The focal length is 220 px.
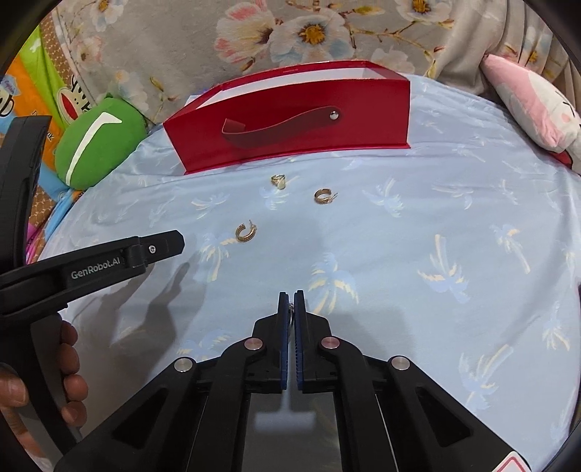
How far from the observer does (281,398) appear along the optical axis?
0.105m

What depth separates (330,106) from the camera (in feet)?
0.724

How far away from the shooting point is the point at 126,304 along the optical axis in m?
0.166

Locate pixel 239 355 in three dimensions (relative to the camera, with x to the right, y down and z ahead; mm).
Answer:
(-19, 40, 73)

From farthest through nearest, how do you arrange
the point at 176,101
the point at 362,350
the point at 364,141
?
the point at 176,101 → the point at 364,141 → the point at 362,350

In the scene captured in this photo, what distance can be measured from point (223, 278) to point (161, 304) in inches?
2.39

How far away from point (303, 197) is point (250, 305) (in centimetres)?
11.3

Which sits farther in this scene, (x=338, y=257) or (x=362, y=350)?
(x=338, y=257)

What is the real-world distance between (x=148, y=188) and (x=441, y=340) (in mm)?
421

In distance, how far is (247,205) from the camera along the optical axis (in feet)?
0.723

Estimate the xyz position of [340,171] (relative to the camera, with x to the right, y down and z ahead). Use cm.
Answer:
(5.2, -7.7, 22.7)

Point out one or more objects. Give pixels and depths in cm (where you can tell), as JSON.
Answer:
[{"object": "hoop", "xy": [245, 232]}, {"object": "green cushion", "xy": [98, 141]}, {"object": "red box", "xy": [290, 119], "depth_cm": 21.9}, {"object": "pink plush", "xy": [529, 105]}, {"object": "silver ring", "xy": [290, 312]}]

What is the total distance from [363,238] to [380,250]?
1.7 cm

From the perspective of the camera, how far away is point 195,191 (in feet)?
0.860

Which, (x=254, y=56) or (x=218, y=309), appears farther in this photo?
(x=254, y=56)

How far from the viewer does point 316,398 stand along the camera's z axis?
10.2 centimetres

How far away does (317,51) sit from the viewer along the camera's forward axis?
0.426m

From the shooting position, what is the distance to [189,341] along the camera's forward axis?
0.445 ft
